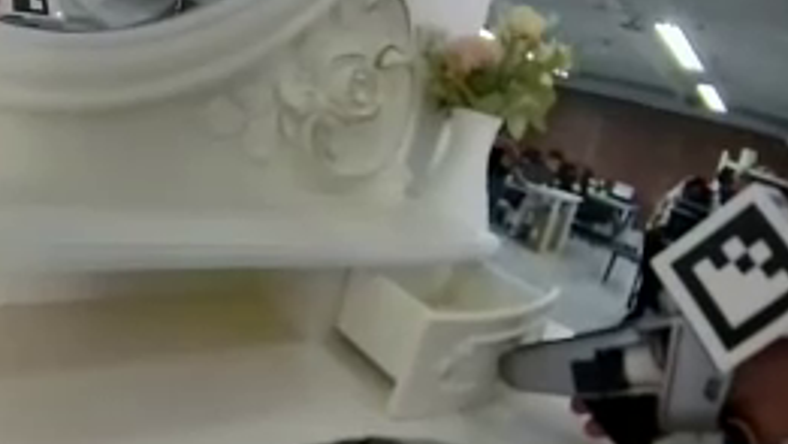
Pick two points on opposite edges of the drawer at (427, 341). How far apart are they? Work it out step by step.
Actual size ~ 13.4 cm
Opposite edges: (353, 350), (542, 328)
Apparent size = sqrt((542 - 353)**2 + (350 - 328)**2) = 190 px
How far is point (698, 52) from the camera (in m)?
3.56
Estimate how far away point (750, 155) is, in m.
4.20
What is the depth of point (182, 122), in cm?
31.4
